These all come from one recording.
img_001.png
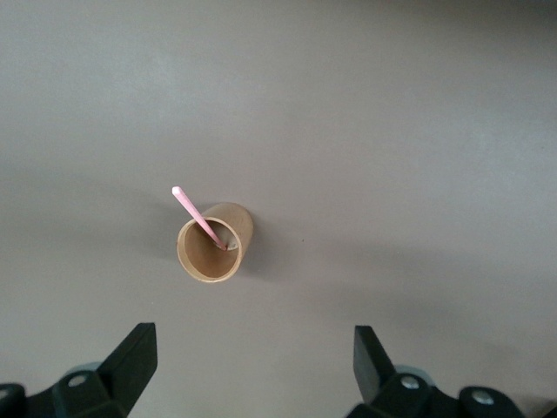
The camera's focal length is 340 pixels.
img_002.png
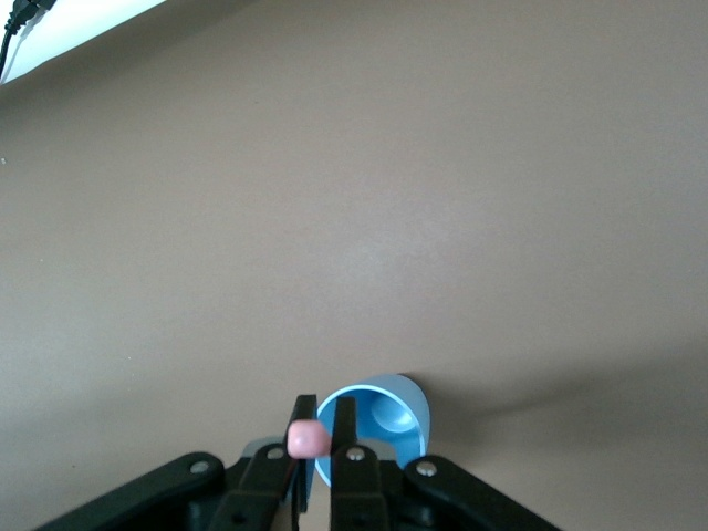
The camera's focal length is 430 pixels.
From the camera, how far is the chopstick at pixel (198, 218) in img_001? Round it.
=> Somewhere near 0.37 m.
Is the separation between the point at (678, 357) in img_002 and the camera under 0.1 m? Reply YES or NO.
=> NO.
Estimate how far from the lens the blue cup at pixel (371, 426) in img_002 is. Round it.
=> Roughly 0.36 m from the viewpoint.
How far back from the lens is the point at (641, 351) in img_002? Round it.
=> The depth is 0.33 m.
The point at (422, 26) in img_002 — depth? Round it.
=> Somewhere near 0.40 m.
